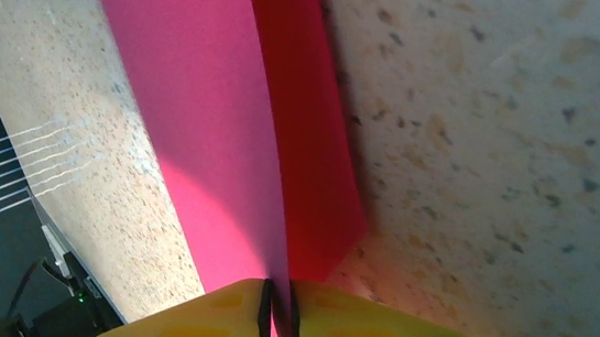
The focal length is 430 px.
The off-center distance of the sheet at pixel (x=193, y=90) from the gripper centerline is 2.2 centimetres left.
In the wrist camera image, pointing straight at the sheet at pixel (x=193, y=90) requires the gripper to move up.
